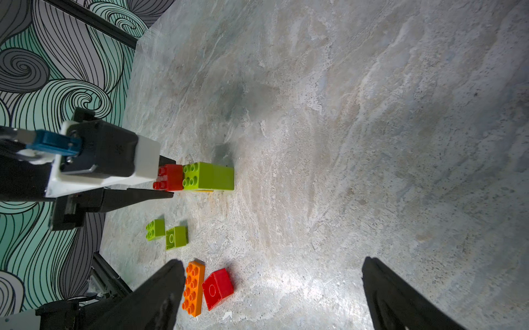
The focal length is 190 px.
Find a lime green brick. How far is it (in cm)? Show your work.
Pixel: (204, 175)
Edges: (184, 176), (234, 176)
Apparent size = 234 − 184 = 50 px
Real size ≈ 6.4 cm
Distance from the camera = focal length × real size / apparent size = 190 × 6.4 / 50 = 24.3 cm
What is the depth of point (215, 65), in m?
0.327
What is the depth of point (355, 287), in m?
0.161
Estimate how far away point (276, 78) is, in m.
0.241
